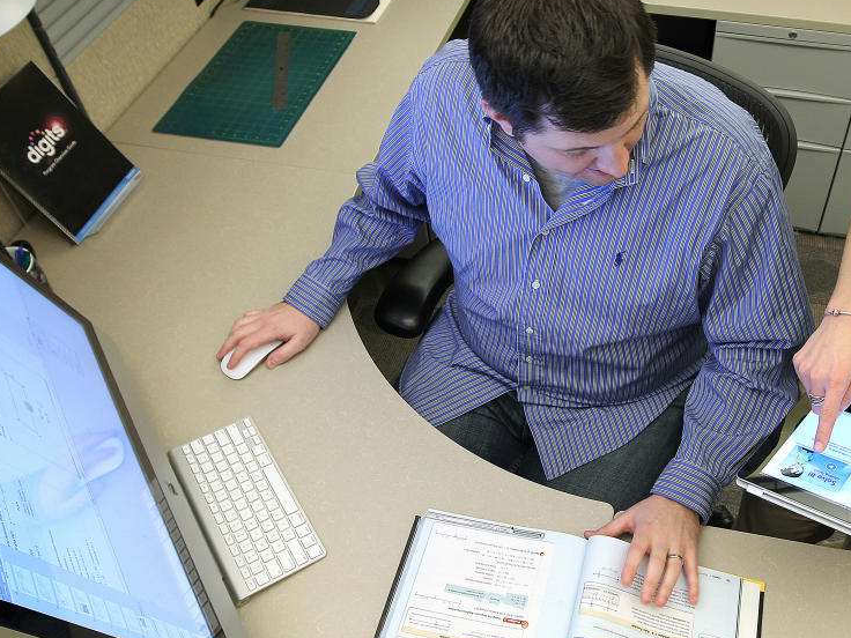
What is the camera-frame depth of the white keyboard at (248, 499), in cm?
102.1
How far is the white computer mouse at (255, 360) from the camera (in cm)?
117.5
